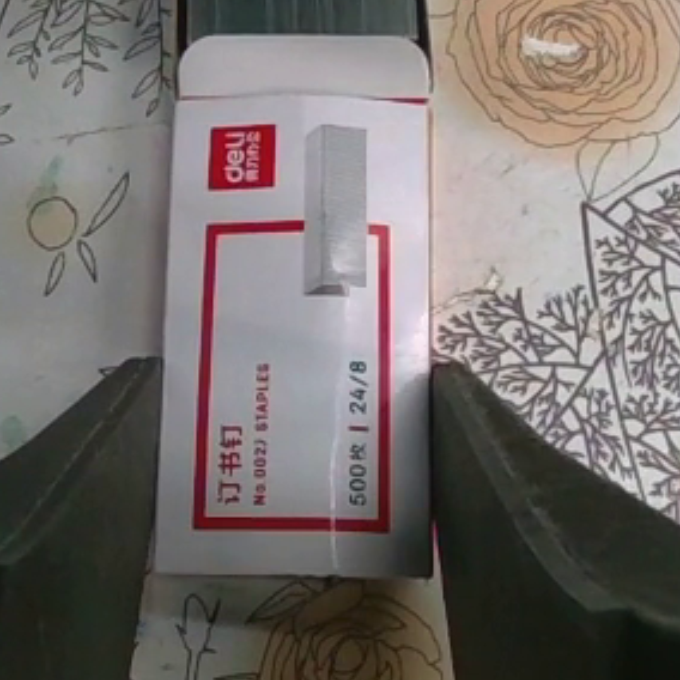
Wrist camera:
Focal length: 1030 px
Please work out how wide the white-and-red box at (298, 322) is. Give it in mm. 37 mm wide.
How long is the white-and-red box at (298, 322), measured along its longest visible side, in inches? Around 3 in long.
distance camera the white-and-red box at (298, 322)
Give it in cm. 14 cm or so.
